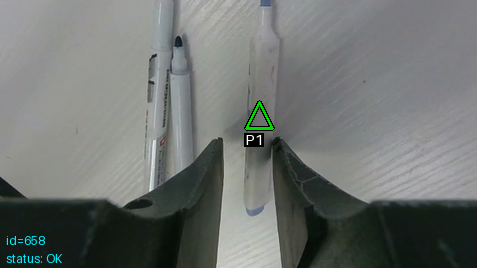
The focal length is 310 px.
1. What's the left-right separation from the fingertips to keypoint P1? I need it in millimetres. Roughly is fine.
right: 5 mm
